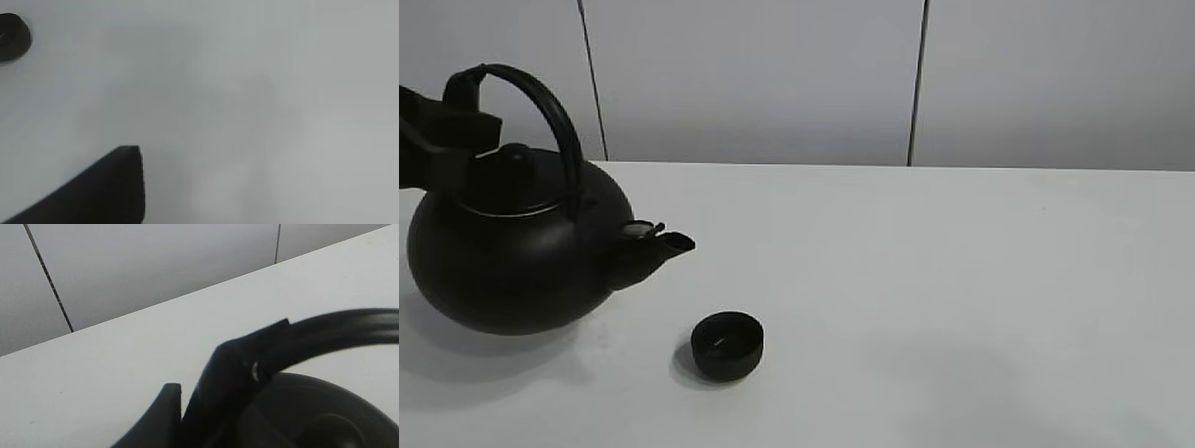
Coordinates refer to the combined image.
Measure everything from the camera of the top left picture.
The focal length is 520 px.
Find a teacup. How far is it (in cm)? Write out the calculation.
Pixel: (14, 37)
Edges: (16, 14), (16, 59)
Apparent span = 59 - 14 = 45 px
Real span ≈ 3.7 cm
Depth = focal length · real span / apparent span = 520 · 3.7 / 45 = 42.8 cm
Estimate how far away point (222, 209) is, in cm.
36.0
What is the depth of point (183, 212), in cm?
36.1
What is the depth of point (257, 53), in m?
0.432
